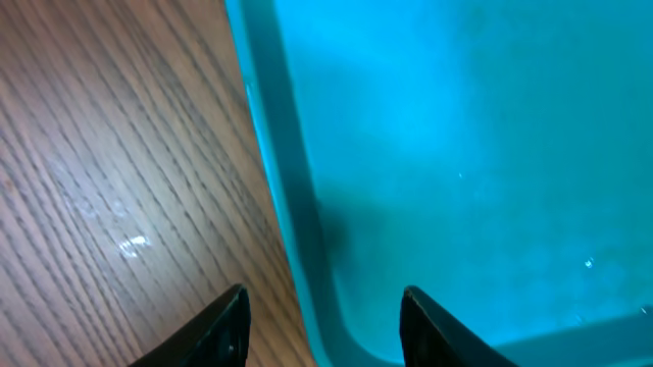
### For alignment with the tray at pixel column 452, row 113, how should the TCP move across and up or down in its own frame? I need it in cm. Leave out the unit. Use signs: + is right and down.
(5.3, -4.0)

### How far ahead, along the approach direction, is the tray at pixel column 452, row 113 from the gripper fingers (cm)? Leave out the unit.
6.5

